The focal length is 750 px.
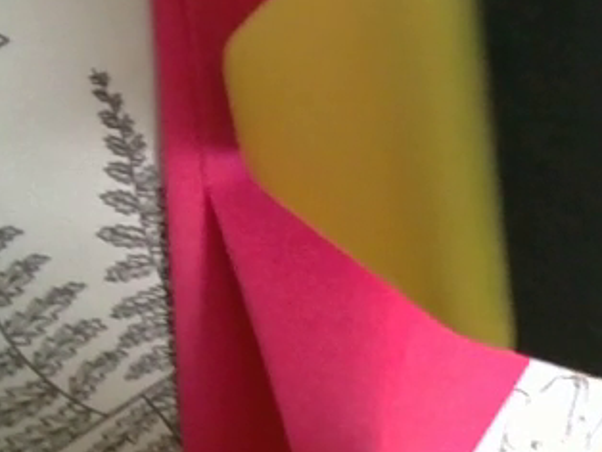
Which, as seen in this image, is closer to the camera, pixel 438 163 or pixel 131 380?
pixel 438 163

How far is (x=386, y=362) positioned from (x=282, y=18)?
0.053 metres

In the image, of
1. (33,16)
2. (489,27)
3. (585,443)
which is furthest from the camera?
(585,443)

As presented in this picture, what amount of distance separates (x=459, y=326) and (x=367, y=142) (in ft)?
0.054

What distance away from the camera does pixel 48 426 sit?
81 millimetres

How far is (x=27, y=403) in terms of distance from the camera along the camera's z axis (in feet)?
0.263

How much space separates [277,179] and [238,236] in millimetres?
14

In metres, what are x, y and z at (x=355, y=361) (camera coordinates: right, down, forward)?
(0.007, 0.018, 0.099)

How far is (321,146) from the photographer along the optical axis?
68mm

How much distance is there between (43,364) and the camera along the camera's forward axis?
0.081 m

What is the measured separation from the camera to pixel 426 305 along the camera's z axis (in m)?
0.060

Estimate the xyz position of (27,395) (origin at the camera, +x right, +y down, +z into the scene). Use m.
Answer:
(-0.028, 0.017, 0.080)

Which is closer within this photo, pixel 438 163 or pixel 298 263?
pixel 438 163

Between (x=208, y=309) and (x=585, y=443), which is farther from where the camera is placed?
(x=585, y=443)

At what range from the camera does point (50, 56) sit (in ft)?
0.258

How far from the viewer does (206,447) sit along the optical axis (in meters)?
0.090

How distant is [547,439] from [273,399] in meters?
0.059

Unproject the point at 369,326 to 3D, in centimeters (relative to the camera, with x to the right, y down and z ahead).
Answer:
(0.9, 1.3, 9.9)

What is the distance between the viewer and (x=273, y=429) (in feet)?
0.310

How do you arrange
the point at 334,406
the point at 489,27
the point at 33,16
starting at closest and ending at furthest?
the point at 489,27 < the point at 33,16 < the point at 334,406

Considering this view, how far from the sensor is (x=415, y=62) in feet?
0.173

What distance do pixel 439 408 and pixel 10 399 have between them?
0.059m
